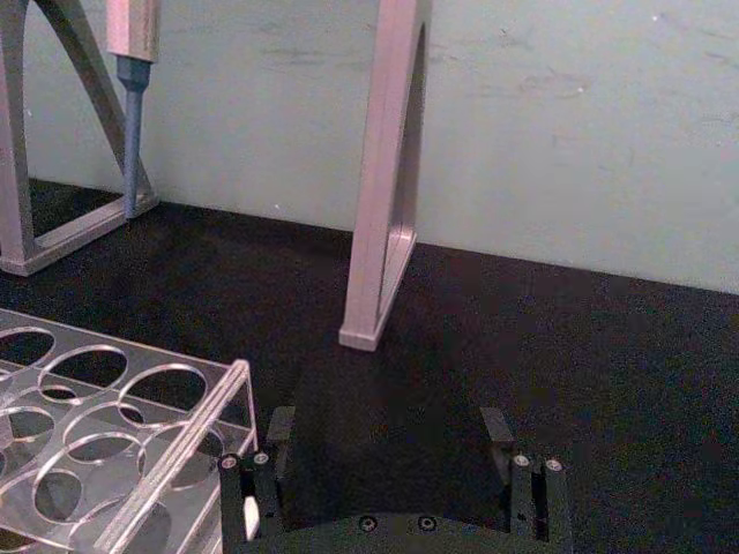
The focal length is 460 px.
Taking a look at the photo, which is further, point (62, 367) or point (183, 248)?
point (183, 248)

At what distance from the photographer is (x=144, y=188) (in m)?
0.47

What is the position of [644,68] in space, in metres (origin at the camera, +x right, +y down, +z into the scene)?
(0.211, -0.159, 0.342)

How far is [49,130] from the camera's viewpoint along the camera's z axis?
0.51 m

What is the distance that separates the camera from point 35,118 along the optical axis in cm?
50.2

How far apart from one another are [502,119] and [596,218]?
0.12 m

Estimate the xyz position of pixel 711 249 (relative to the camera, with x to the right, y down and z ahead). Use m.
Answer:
(0.301, -0.024, 0.393)

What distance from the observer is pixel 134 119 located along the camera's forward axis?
28.5 cm

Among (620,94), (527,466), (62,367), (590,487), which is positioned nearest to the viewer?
(527,466)

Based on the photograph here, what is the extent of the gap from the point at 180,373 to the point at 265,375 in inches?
2.00

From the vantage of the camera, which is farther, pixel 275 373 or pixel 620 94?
pixel 620 94

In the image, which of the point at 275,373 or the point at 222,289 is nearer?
the point at 275,373

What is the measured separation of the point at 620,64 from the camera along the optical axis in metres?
0.34

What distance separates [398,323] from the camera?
33.4 cm

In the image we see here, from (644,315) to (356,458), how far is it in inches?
10.66

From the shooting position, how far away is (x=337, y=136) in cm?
42.8

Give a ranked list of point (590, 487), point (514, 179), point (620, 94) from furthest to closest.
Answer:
point (514, 179)
point (620, 94)
point (590, 487)

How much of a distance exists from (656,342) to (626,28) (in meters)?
0.23

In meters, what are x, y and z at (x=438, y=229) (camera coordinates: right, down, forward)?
(0.070, -0.047, 0.444)

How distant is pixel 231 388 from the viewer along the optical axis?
0.17 meters

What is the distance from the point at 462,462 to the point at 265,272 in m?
0.22

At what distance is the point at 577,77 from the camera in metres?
0.36

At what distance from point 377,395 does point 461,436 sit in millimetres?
54
